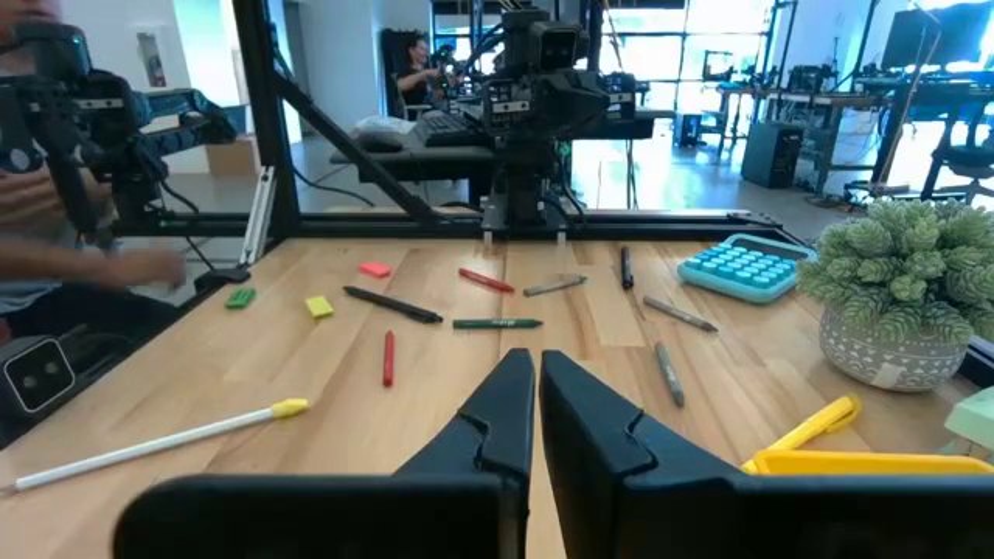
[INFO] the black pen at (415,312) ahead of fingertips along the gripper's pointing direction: 375mm
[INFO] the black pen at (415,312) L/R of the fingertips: Left
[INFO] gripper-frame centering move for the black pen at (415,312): Left: 92mm and down: 153mm
